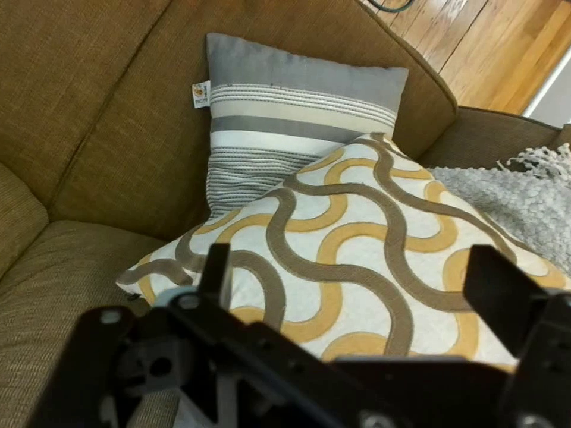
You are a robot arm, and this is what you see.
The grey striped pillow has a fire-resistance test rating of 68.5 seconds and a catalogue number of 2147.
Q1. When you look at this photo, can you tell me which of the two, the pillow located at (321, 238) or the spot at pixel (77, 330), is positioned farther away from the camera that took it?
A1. the pillow located at (321, 238)

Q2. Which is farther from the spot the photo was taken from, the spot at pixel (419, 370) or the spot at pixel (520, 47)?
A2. the spot at pixel (520, 47)

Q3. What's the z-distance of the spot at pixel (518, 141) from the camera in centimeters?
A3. 74.7 centimeters

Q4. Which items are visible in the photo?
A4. A sofa, two pillows, a grey textured fabric item, a wooden floor and a black gripper.

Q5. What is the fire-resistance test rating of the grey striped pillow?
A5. 68.5 seconds

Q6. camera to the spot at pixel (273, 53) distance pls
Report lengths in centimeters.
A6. 70.3 centimeters

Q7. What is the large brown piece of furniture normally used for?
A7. It is normally used for sitting or reclining.

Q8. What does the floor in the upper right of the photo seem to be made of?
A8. The floor seems to be made of wooden planks.

